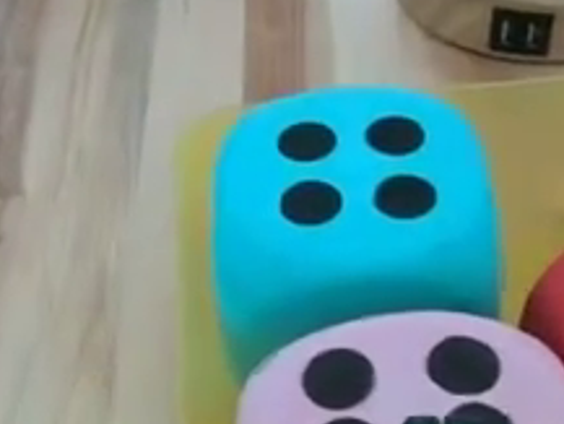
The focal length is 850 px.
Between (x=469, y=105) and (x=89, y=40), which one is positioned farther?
(x=89, y=40)

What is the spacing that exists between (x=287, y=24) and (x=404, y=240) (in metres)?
0.243

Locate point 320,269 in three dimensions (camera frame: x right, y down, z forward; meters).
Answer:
(0.011, 0.015, 0.219)

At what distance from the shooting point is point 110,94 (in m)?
0.409

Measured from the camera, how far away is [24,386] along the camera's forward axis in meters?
0.298

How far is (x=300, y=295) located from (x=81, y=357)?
0.384 ft

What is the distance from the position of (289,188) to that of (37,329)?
5.05 inches

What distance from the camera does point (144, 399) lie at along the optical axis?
0.950 feet

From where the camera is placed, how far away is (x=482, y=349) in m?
0.195

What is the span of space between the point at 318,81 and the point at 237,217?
183mm

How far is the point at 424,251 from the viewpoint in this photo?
218mm

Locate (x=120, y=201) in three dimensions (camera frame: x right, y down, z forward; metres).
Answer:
(-0.065, -0.003, 0.358)

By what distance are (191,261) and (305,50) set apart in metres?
0.140

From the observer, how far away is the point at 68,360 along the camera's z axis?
0.997 feet

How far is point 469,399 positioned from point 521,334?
24 mm

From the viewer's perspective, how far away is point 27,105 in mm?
408

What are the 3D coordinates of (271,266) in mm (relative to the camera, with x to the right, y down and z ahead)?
(-2, 15, 224)

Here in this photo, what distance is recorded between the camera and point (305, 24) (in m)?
0.438

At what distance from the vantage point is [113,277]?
329 mm
